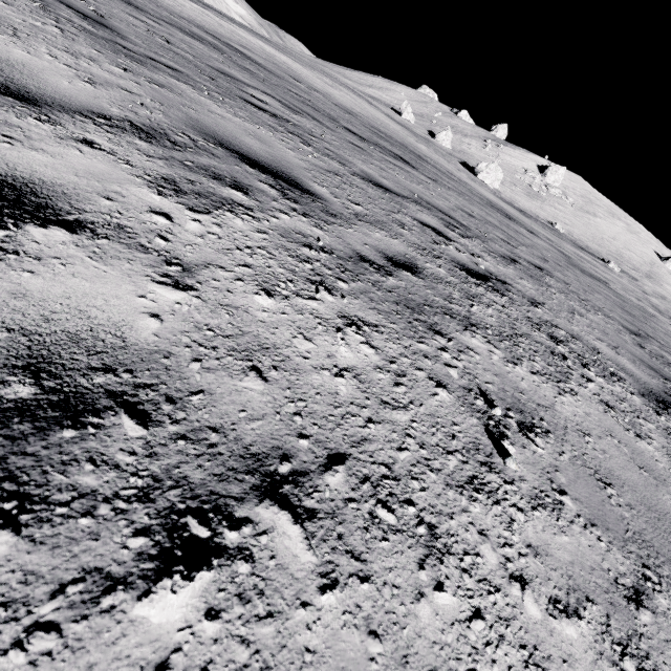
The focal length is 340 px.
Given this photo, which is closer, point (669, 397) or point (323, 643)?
point (323, 643)

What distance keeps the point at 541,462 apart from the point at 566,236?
45.6 m

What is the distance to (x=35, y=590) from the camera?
0.59 meters

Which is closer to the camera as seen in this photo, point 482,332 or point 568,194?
point 482,332

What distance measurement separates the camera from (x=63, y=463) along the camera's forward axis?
742 mm

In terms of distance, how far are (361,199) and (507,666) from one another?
362 cm

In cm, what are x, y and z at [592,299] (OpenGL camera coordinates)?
(564, 79, -736)

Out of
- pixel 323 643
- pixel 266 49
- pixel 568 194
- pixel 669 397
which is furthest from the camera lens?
pixel 568 194

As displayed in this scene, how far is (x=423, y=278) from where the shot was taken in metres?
2.62

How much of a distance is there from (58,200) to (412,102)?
291 feet

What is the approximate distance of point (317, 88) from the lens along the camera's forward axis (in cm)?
1562

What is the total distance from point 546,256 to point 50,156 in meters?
11.5

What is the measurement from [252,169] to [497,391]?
2.35 m

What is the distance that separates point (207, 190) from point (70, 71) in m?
1.61

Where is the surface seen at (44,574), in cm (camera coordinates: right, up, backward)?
(-53, -43, -61)

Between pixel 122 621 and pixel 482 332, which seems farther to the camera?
pixel 482 332

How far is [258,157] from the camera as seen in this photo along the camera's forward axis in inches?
116

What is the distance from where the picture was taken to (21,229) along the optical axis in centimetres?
118

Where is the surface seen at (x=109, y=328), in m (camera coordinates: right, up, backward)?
(-0.70, 0.02, -1.05)

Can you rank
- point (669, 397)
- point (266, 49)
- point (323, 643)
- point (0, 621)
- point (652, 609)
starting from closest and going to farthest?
point (0, 621)
point (323, 643)
point (652, 609)
point (669, 397)
point (266, 49)

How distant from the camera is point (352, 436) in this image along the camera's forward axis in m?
1.13

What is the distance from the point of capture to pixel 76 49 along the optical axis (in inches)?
111

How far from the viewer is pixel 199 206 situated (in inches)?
71.6
